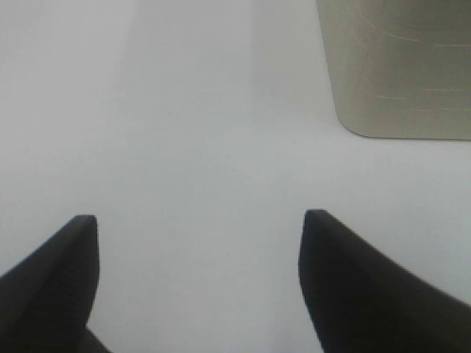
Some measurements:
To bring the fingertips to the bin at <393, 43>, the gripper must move 0.153 metres right, 0.018 metres up and 0.224 metres forward.
